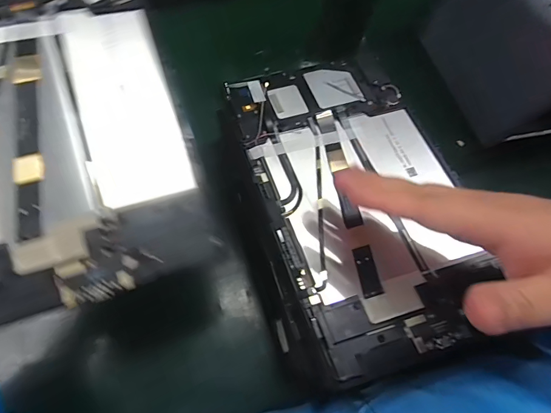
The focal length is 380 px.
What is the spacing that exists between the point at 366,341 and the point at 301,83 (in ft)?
0.687

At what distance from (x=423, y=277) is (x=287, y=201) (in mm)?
103

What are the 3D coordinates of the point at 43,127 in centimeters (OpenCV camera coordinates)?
(-13.7, -4.7, 20.4)

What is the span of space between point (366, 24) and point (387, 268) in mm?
341

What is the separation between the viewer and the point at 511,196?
0.217m

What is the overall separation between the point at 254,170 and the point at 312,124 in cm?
6.6

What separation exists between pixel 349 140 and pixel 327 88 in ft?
0.175

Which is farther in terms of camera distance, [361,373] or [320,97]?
[320,97]

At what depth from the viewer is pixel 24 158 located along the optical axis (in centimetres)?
19.5

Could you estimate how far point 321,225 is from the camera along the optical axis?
28.0 cm

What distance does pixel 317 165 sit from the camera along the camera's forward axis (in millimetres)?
299

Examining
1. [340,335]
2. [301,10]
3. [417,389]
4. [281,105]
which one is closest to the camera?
[340,335]

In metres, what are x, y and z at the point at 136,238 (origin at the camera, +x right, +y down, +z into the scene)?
(-0.080, 0.018, 0.208)

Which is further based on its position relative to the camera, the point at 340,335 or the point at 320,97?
the point at 320,97

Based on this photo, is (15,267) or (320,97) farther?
(320,97)

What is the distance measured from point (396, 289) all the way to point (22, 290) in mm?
227

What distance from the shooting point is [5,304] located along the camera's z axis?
0.589ft

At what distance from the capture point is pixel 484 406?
0.248 metres

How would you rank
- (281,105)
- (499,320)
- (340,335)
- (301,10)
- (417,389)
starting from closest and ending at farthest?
(499,320)
(340,335)
(417,389)
(281,105)
(301,10)

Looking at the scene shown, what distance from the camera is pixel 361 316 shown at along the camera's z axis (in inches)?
10.02

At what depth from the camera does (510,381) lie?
0.906 ft

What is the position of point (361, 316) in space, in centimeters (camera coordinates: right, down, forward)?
(5.3, 6.9, 25.5)

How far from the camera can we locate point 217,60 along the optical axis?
0.460m
